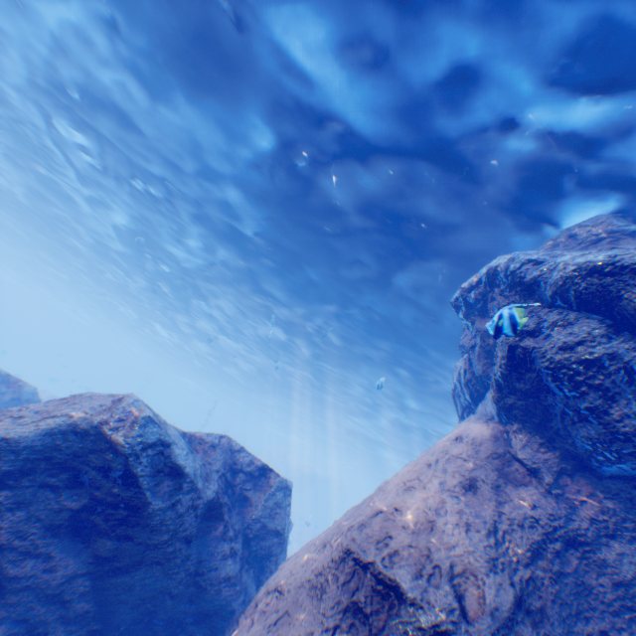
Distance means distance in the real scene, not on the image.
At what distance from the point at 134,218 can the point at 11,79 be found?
629cm

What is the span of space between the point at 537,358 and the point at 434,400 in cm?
1404

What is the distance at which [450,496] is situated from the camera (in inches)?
202

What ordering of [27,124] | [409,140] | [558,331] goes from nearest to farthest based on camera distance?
[558,331]
[409,140]
[27,124]

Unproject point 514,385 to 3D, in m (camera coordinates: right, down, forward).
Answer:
(3.49, 1.19, 5.66)

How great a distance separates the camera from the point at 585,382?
457 centimetres

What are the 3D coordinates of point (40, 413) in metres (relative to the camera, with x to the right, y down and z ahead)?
(-4.99, 1.72, 5.71)

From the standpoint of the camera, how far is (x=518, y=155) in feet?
21.6

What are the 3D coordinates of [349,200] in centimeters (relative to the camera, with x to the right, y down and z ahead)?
(93, -350, 946)

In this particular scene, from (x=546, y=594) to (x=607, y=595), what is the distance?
0.95 meters

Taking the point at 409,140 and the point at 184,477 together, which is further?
the point at 409,140

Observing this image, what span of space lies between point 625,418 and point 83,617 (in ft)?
28.7

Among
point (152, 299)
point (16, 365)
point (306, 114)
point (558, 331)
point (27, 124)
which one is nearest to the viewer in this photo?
point (558, 331)

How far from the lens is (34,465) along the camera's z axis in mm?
5215

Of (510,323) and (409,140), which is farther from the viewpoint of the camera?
(409,140)

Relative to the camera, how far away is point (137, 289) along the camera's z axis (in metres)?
27.0

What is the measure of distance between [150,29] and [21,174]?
17.1 m

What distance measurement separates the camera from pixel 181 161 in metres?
11.4

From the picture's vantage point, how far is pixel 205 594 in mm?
5812

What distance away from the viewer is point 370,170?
27.5 ft

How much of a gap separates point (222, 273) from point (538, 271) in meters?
14.9

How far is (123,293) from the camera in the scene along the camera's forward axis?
99.0 ft

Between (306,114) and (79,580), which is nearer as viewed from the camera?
(79,580)
